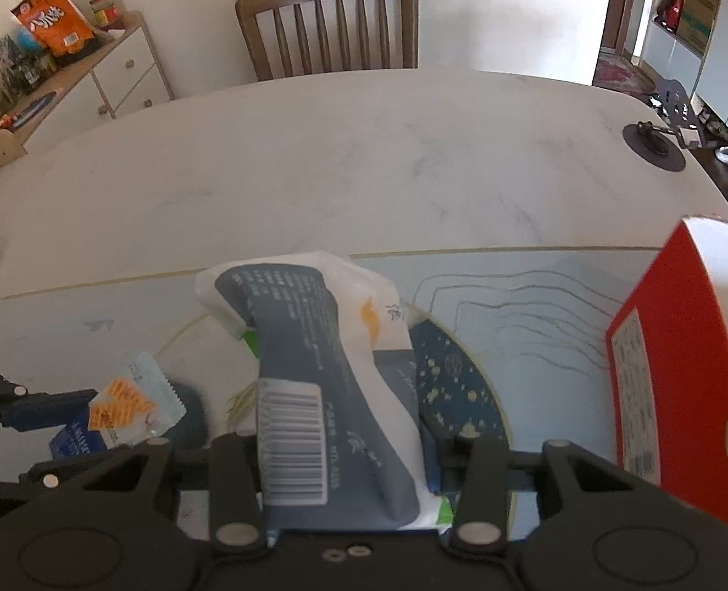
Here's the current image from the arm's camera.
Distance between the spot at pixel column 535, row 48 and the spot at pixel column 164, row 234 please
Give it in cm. My estimate is 113.3 centimeters.
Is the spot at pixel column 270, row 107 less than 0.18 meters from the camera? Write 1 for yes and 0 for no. 0
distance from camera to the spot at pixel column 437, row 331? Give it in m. Its depth is about 0.251 meters.
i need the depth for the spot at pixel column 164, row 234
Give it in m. About 0.324 meters from the camera.
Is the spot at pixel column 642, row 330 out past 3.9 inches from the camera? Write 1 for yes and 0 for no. 1
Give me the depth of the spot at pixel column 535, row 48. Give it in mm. Its depth is about 952 millimeters.
